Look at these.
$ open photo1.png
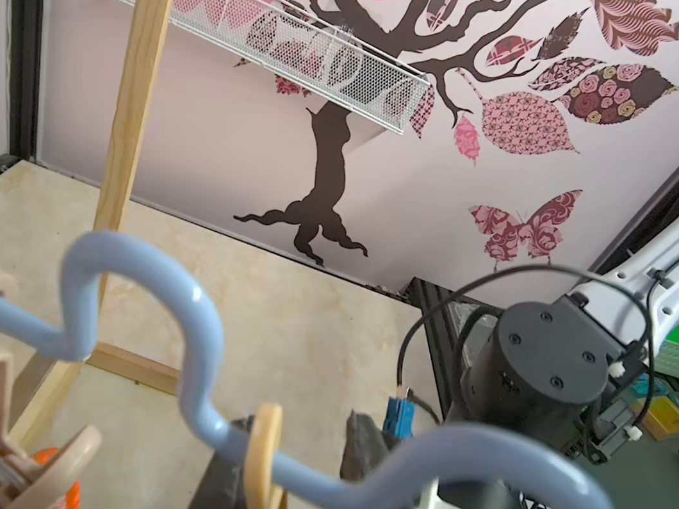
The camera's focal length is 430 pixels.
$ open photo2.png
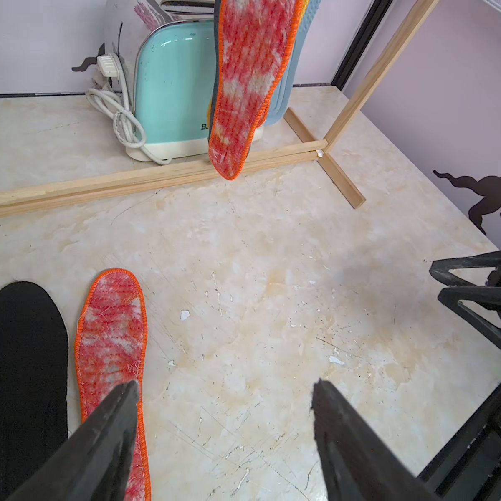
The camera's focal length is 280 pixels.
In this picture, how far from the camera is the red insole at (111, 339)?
306 millimetres
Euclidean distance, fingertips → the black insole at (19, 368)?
271 millimetres
